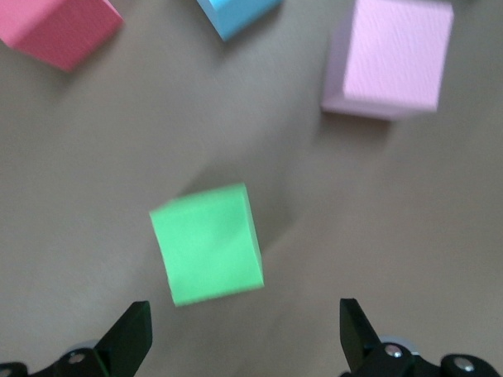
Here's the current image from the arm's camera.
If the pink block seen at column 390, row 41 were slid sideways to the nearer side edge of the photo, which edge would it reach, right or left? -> right
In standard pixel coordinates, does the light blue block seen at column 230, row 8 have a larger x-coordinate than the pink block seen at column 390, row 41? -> no
